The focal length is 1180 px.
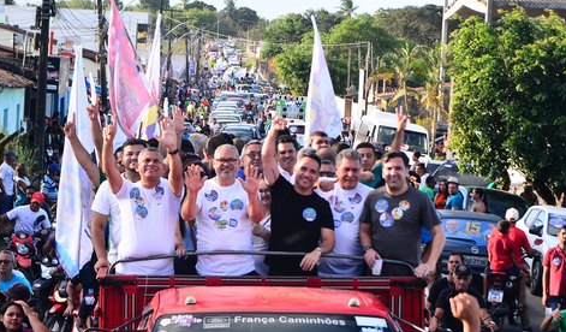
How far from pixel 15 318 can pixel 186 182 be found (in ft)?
6.36

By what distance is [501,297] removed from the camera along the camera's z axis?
16.3 metres

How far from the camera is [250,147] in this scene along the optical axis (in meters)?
10.1

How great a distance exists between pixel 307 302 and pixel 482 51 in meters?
22.8

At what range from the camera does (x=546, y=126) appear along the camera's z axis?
1087 inches

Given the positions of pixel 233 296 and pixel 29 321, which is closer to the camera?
pixel 233 296

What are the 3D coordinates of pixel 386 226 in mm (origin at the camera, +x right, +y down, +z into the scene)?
(795, 467, 9107)

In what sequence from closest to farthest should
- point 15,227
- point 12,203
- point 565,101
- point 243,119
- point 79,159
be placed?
point 79,159
point 15,227
point 12,203
point 565,101
point 243,119

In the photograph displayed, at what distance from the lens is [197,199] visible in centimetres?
857

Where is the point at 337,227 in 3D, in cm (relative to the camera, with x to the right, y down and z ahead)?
(42, 48, 915)

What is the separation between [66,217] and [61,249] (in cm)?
39

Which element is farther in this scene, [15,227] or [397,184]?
[15,227]

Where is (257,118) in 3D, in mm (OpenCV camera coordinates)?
(-1514, -2847, 70650)

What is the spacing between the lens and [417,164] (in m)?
26.7

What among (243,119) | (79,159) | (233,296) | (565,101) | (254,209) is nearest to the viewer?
(233,296)

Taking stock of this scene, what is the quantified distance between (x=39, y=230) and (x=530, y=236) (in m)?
8.96

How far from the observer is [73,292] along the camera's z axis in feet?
39.4

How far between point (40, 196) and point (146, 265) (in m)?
8.30

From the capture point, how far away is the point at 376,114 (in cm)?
4224

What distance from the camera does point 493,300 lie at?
52.4ft

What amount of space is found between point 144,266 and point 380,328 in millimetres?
2579

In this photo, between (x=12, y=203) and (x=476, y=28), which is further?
(x=476, y=28)

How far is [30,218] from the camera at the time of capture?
646 inches
